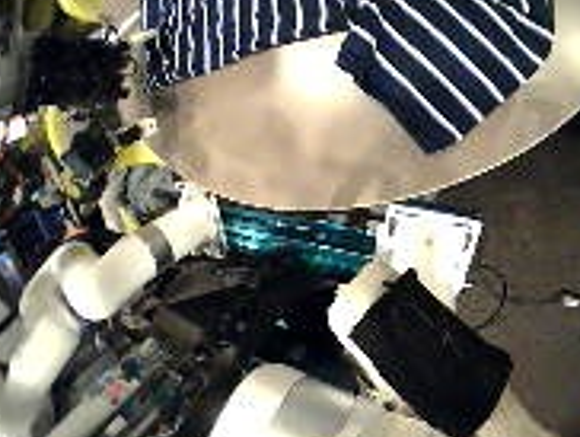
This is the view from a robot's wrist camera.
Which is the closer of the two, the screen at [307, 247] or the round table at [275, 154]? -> the round table
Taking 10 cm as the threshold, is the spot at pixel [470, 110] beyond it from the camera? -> yes
